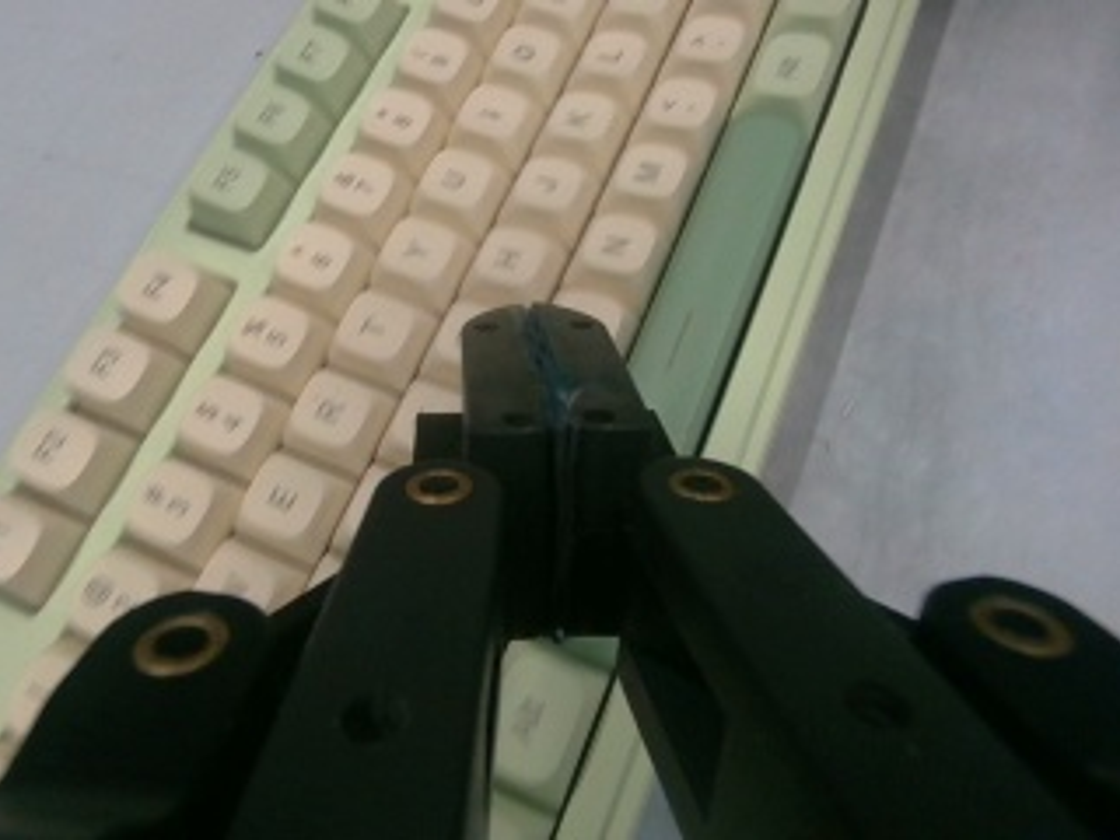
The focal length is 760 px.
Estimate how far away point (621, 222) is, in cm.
15.1
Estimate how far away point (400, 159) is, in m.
0.164
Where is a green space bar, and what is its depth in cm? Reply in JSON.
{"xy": [736, 218], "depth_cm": 14.9}
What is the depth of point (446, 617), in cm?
6.1
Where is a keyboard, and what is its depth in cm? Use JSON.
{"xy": [477, 155], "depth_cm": 16.2}
